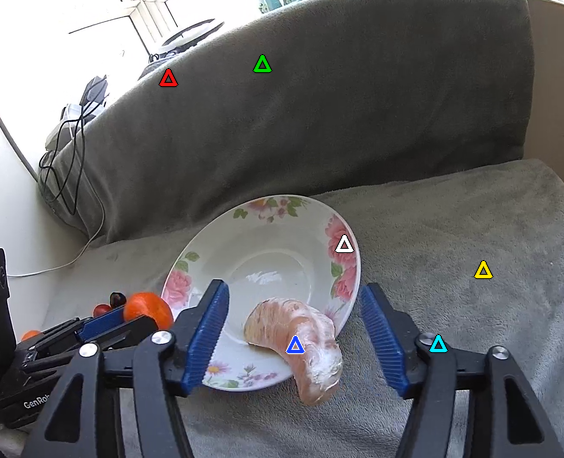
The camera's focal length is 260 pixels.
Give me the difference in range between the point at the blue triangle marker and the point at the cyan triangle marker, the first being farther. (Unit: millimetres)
about 58 millimeters
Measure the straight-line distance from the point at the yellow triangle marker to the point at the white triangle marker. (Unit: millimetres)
about 112 millimeters
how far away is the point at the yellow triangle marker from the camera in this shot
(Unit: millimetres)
about 152 millimeters
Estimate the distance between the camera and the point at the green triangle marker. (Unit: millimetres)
about 206 millimeters
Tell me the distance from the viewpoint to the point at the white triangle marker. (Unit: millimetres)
about 193 millimeters
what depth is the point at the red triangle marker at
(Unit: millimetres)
about 224 millimeters
